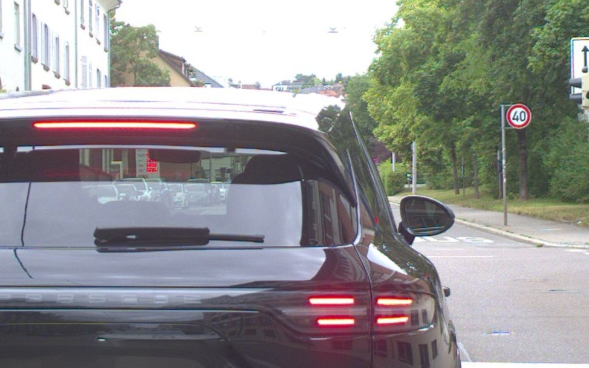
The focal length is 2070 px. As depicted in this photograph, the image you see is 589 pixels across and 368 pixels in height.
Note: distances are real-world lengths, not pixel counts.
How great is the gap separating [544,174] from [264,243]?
70.6 metres

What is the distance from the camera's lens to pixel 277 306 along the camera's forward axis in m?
5.33

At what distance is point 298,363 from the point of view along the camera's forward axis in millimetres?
5279

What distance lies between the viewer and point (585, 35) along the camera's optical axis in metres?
43.7

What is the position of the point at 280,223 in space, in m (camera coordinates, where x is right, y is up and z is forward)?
(-0.04, -0.10, 5.37)

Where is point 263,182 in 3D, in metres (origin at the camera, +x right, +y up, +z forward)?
(-0.08, 0.00, 5.54)

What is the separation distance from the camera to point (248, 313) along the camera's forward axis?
5337 millimetres

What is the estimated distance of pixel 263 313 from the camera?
5342 mm

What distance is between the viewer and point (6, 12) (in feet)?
225

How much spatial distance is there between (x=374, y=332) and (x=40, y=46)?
71.3 meters

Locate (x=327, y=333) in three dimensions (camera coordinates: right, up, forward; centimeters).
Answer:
(9, -39, 542)

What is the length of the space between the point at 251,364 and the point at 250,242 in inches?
12.5

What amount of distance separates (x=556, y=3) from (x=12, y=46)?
24.3 metres

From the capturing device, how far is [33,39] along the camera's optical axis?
74099 mm

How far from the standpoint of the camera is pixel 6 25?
68.6 meters

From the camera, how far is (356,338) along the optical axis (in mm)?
5402

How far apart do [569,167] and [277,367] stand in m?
67.8

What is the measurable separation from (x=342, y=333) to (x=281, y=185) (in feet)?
1.37
